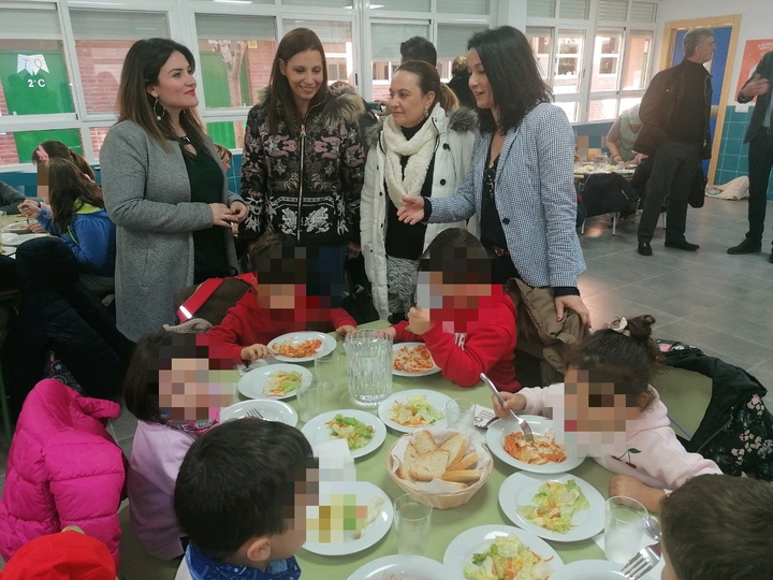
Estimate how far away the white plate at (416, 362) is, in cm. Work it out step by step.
Edge pixels: (393, 369), (440, 369)
Physical size across the view ≈ 15.1 cm
Size in the image = 440 − 393 = 47 px
Focal length ≈ 550 px
Distance = focal length × physical size / size in the image = 550 × 15.1 / 47 = 176.7 cm
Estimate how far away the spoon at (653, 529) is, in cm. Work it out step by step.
Edge pixels: (652, 515), (654, 540)
Physical size across the view ≈ 5.1 cm
Size in the image = √((654 − 652)² + (540 − 515)²) = 25 px
Distance = focal length × physical size / size in the image = 550 × 5.1 / 25 = 112.2 cm
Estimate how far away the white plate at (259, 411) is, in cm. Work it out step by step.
Edge pixels: (220, 409), (297, 413)
Physical size across the view ≈ 21.9 cm
Size in the image = √((297 − 220)² + (413 − 409)²) = 77 px
Distance = focal length × physical size / size in the image = 550 × 21.9 / 77 = 156.4 cm
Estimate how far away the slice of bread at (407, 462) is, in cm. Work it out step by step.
Edge pixels: (413, 445), (403, 478)
Physical size across the view ≈ 7.9 cm
Size in the image = √((413 − 403)² + (478 − 445)²) = 34 px
Distance = focal length × physical size / size in the image = 550 × 7.9 / 34 = 127.8 cm
